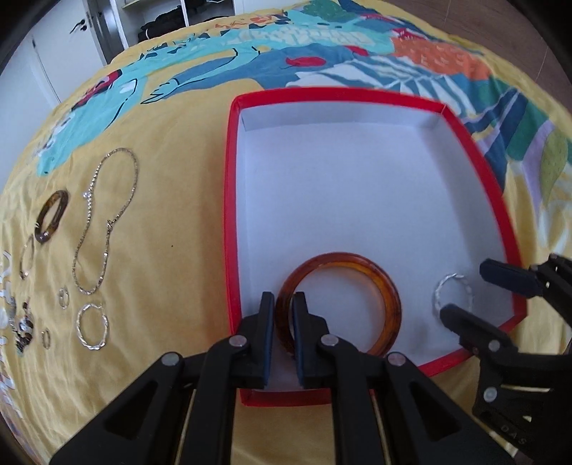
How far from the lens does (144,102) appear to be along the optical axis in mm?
227

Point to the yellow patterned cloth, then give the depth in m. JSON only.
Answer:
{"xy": [161, 250], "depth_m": 0.138}

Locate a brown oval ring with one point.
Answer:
(52, 215)

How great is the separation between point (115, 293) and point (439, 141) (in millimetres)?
321

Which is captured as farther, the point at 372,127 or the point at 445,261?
the point at 372,127

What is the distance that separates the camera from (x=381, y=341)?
111mm

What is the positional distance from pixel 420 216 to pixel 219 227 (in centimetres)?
15.0

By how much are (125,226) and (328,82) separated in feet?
0.86

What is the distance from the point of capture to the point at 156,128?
0.20 meters

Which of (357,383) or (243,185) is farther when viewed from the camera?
(243,185)

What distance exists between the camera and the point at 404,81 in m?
0.23

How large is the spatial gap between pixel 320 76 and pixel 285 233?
0.703ft

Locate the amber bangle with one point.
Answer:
[379, 286]

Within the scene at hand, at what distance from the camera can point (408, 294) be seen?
12.4 cm

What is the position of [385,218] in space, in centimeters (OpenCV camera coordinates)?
(7.4, -1.7, 14.6)

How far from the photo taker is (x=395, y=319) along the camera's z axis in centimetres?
11.3

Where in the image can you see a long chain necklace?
(107, 222)

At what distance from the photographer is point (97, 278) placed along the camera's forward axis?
131 millimetres

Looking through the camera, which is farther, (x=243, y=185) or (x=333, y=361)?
(x=243, y=185)

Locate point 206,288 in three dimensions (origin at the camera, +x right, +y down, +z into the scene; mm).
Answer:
(-48, 29, 128)

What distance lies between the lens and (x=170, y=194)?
0.16 m

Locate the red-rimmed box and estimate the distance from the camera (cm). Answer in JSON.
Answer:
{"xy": [232, 200], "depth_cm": 12.0}
